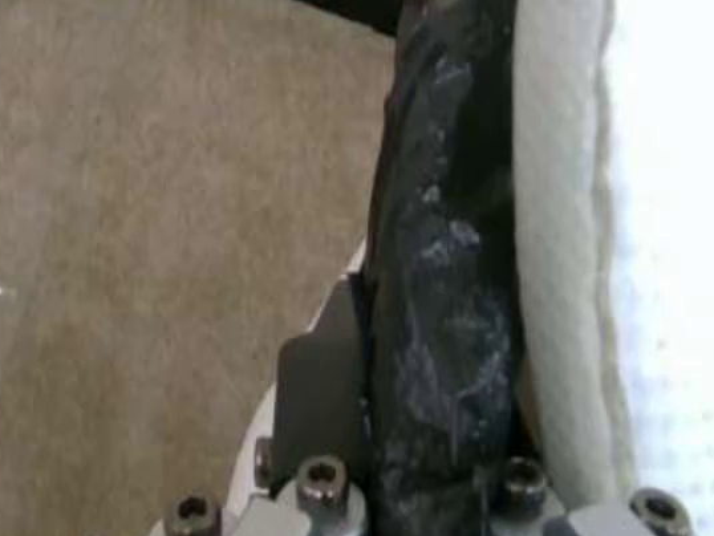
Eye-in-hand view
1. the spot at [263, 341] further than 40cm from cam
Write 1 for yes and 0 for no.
1
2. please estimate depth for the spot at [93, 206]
61.0cm.
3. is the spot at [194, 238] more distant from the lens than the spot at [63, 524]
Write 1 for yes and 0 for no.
1
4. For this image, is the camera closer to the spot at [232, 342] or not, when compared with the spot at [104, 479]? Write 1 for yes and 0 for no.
0
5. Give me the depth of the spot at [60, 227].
59.0cm.
